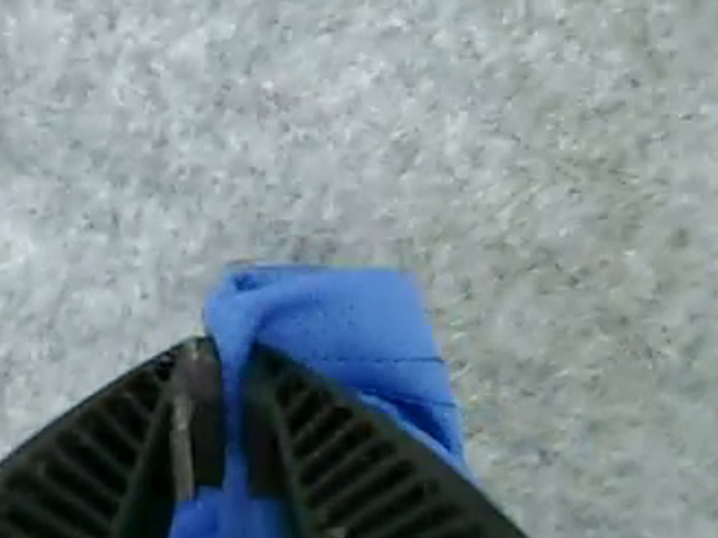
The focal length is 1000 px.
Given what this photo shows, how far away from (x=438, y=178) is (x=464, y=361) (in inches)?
1.13

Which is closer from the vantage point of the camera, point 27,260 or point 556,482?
point 27,260

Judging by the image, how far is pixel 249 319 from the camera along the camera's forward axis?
140 mm

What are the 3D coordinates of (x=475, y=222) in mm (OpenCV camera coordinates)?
(17, -7, 150)

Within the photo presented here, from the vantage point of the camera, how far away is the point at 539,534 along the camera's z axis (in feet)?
0.546

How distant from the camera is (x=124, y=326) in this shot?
0.139 metres

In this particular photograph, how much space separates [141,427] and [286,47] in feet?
0.182

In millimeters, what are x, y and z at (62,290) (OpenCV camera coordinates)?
(-41, 3, 136)

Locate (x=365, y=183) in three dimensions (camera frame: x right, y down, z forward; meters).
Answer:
(0.001, -0.012, 0.144)

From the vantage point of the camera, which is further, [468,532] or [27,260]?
[27,260]

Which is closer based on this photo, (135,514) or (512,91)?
(135,514)

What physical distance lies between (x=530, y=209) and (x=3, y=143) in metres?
0.077

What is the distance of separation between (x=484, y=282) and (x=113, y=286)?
0.055 meters

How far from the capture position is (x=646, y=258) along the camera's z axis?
15.9cm

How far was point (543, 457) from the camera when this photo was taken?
0.163 m

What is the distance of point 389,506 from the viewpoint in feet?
0.325

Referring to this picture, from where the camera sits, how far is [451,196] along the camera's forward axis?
148 mm

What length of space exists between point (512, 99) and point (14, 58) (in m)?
0.070

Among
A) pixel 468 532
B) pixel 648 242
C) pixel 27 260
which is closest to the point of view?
pixel 468 532

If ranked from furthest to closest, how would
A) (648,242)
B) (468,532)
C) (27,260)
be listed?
(648,242) → (27,260) → (468,532)

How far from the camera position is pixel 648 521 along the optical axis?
6.76 inches

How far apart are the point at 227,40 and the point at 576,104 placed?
0.053 meters

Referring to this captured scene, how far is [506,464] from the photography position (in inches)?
6.36
